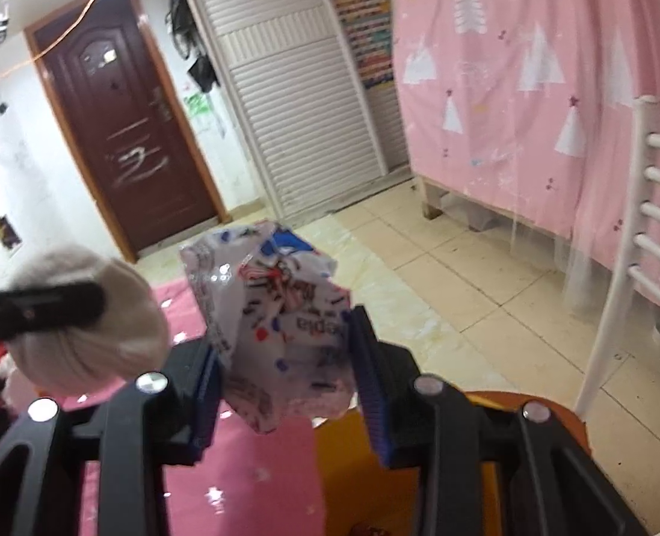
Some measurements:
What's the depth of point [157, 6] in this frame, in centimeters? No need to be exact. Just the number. 185
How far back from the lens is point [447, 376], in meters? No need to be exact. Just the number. 1.07
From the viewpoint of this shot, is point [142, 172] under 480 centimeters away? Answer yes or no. yes
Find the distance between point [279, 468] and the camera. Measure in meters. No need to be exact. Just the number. 0.22
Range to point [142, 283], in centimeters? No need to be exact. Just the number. 15
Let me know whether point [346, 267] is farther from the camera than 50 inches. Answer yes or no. yes
